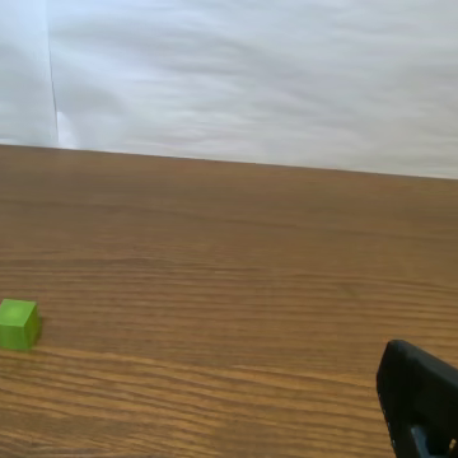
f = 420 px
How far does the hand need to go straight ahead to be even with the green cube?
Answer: Close to 16.0cm.
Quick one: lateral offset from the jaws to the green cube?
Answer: Close to 11.8cm left.
